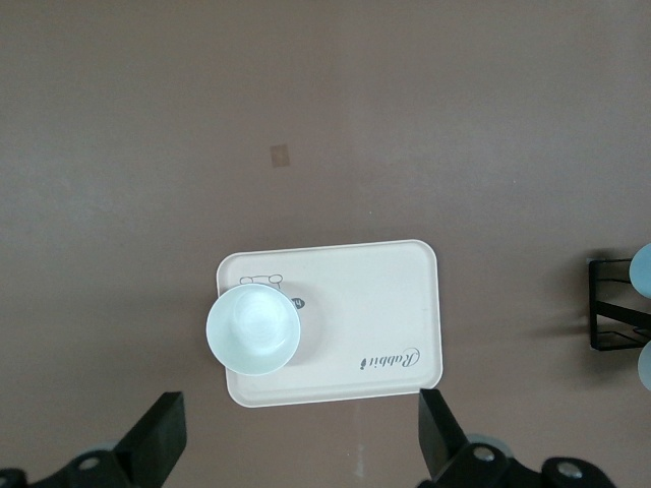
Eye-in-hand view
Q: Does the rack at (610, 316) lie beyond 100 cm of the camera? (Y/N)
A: N
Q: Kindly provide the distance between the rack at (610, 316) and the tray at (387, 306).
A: 30.1 cm
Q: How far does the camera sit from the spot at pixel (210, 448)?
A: 56.7 cm
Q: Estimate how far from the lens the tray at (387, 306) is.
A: 55.9 cm
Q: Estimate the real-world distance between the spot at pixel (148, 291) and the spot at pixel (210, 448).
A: 24.5 cm
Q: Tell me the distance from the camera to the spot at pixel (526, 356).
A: 57.2 cm
